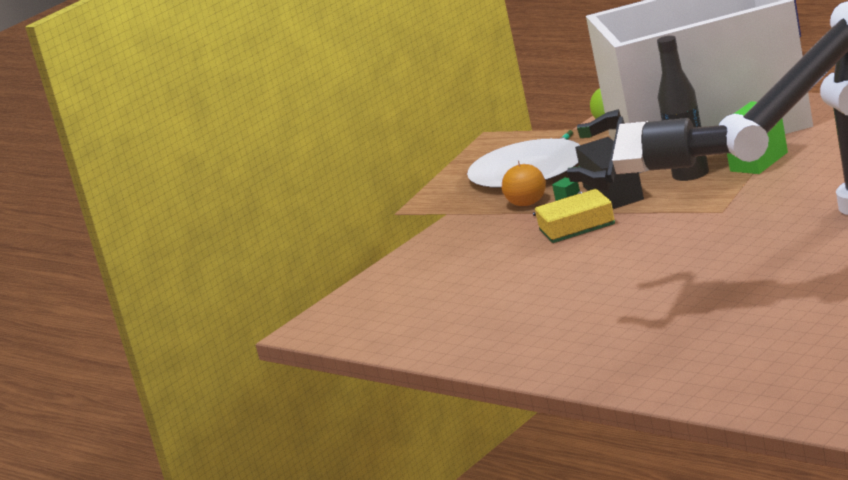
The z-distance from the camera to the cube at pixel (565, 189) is 3.26 m.
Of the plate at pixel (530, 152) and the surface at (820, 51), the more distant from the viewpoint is the plate at pixel (530, 152).
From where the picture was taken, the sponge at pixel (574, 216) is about 3.14 m away.
